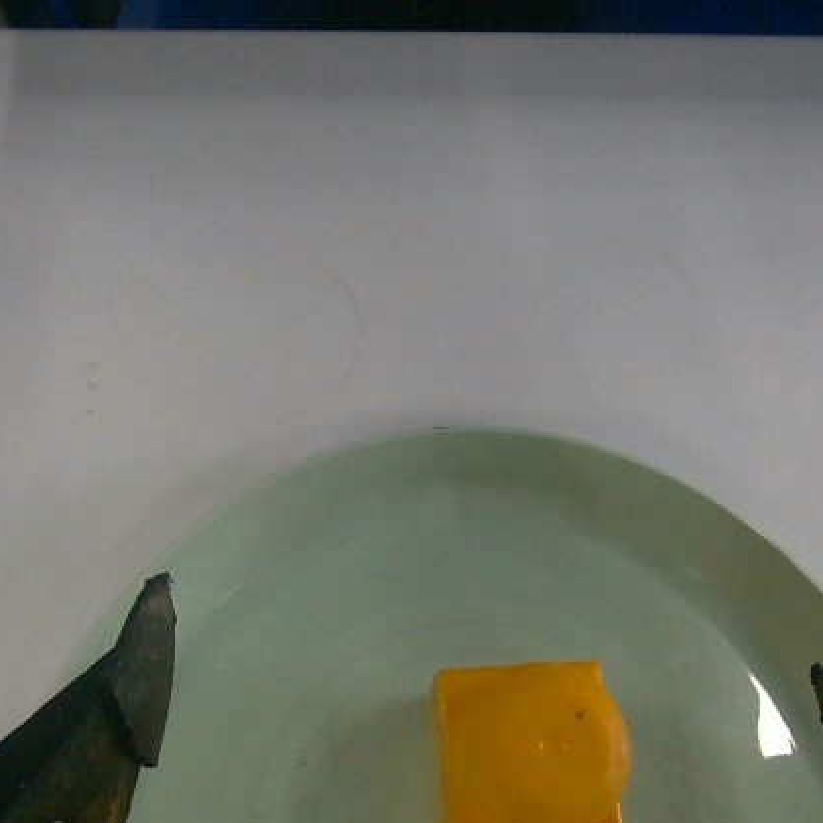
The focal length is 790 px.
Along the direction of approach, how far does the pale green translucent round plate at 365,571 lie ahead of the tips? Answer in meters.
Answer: 0.077 m
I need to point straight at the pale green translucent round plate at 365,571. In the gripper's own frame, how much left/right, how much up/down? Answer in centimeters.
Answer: left by 2.1 cm, down by 4.2 cm
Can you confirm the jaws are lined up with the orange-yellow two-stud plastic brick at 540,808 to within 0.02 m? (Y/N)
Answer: N
